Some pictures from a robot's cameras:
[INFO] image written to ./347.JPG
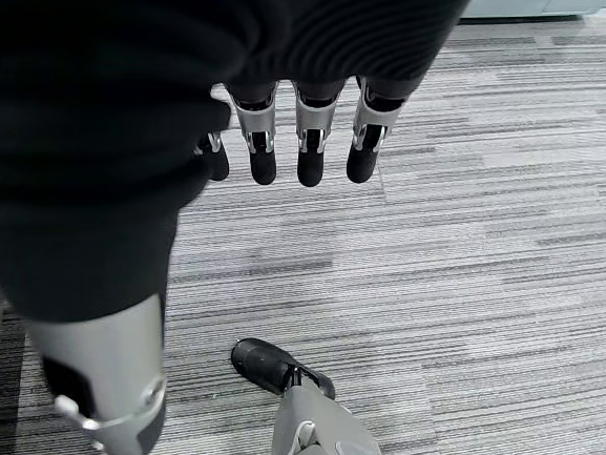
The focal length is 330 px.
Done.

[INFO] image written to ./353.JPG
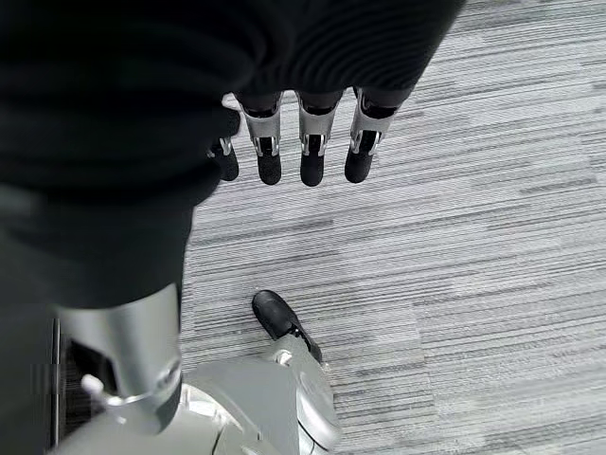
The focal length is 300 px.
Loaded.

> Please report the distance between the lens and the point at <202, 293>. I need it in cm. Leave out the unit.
62.8
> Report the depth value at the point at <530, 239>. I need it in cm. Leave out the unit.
60.9
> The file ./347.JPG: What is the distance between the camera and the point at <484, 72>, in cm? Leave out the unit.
80.0
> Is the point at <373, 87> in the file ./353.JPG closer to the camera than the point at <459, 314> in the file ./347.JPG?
yes
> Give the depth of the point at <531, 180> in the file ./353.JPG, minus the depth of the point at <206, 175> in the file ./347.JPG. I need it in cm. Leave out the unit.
56.4
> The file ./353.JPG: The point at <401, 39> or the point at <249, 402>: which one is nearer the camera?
point at <401, 39>
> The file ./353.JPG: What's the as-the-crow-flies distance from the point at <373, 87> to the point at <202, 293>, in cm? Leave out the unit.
59.4
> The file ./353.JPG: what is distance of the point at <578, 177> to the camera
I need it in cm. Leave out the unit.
63.0
